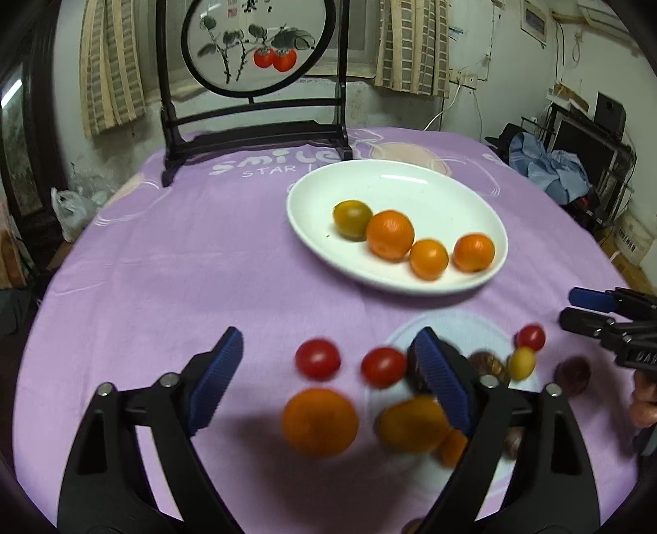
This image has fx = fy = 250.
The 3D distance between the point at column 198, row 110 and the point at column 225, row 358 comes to 1.12 meters.
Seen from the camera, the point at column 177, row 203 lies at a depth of 0.31 meters.
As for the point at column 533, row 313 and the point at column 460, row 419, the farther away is the point at column 533, row 313.
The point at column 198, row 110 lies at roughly 0.83 meters from the camera.
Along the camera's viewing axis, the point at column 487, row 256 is 0.20 meters out.
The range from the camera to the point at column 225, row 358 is 0.09 meters.
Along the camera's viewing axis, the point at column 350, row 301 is 0.21 meters out.
